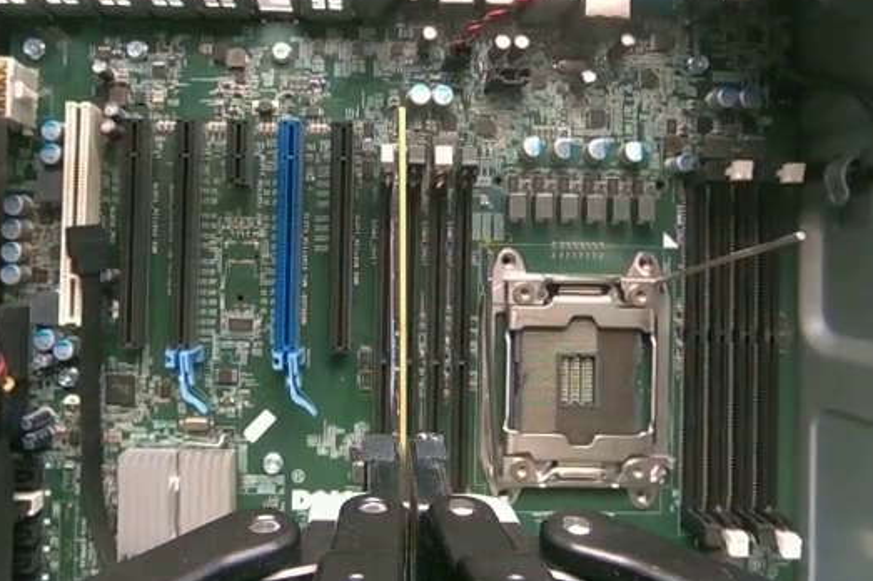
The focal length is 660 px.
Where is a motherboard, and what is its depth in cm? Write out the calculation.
Pixel: (534, 207)
Edge pixels: (9, 296), (795, 281)
Span in the image = sqrt((795 - 9)^2 + (296 - 281)^2) = 786 px
True span: about 31.9 cm
Depth = focal length * true span / span in the image = 660 * 31.9 / 786 = 26.8 cm
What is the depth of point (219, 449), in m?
0.26
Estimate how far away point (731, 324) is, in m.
0.26
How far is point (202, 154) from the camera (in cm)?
26.4
